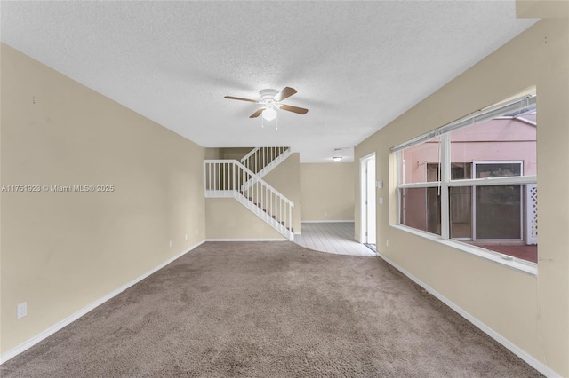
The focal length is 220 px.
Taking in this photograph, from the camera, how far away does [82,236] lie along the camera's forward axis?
8.00ft

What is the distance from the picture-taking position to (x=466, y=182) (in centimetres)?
247

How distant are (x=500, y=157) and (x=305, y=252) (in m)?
3.64

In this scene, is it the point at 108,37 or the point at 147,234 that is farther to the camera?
the point at 147,234

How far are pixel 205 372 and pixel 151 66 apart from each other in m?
2.63

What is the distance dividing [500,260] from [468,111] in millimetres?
1430

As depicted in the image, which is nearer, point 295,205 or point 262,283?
point 262,283

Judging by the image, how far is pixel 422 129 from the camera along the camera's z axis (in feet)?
9.84

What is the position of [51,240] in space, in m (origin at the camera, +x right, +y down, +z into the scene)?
(-2.21, 0.49, 2.12)

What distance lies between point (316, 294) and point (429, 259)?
1529mm

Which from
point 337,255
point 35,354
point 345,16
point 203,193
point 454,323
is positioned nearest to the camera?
point 345,16

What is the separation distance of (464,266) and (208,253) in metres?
4.41

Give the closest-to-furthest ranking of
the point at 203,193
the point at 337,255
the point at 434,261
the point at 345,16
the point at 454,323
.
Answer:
the point at 345,16, the point at 454,323, the point at 434,261, the point at 337,255, the point at 203,193

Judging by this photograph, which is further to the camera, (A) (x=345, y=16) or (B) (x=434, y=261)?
(B) (x=434, y=261)

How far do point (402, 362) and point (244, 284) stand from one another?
6.98 ft

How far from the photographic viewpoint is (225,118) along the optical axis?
3.65 m

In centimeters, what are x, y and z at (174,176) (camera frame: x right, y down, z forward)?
(-221, -26, 450)

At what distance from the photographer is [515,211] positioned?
2.10 metres

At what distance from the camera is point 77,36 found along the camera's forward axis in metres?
1.69

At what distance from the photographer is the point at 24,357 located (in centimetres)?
180

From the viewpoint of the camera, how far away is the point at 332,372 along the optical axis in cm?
164

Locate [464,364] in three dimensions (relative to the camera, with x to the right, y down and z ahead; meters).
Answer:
(1.37, 1.34, 1.70)

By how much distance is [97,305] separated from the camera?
2.60 meters
